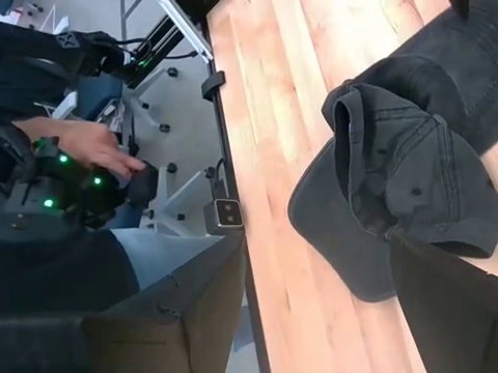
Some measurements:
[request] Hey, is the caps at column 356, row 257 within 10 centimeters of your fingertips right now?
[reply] no
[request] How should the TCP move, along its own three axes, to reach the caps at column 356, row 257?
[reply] right 6.4 centimeters, down 14.8 centimeters, forward 22.9 centimeters
